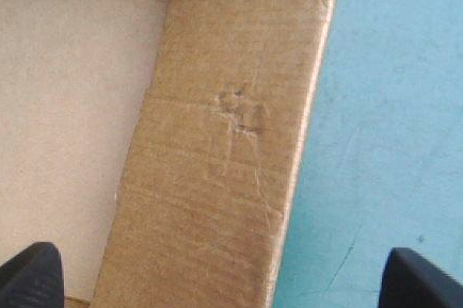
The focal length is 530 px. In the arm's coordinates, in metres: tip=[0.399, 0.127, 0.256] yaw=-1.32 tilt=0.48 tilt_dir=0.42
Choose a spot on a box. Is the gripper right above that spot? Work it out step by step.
Box: pixel (100, 94)
Where the gripper would land: (234, 257)
Error right in the image ~ -0.083 m
Error up in the image ~ 0.079 m
Image right, in the arm's axes = (cos(yaw), sin(yaw)) = (cos(-1.32), sin(-1.32)) = (0.248, -0.969)
Image up, in the arm's axes = (-sin(yaw), cos(yaw)) = (0.969, 0.248)
Move = error right * image right + error up * image up = -0.083 * (0.248, -0.969) + 0.079 * (0.969, 0.248) = (0.056, 0.100) m
Goal = tip + move = (0.399, 0.127) + (0.056, 0.100) = (0.455, 0.227) m
Distance to move = sqrt(0.056**2 + 0.100**2) = 0.115 m
Lined up (within 0.02 m)? 0.115 >= 0.02, so no
